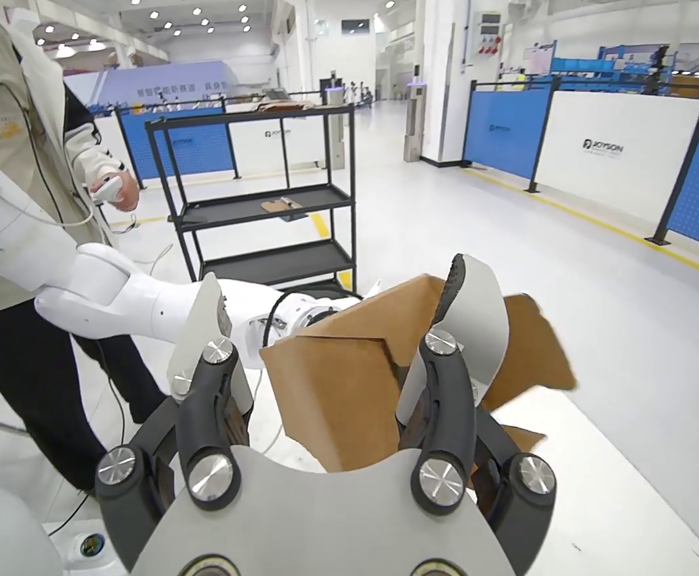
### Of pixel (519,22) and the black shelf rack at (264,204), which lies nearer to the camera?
That's the black shelf rack at (264,204).

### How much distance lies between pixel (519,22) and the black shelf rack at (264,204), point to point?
Approximately 20.0 ft.

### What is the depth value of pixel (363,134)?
It's about 15.8 ft away.

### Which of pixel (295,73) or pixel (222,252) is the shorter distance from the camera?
It looks like pixel (222,252) is nearer.

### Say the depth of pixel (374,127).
The depth is 16.5 ft.

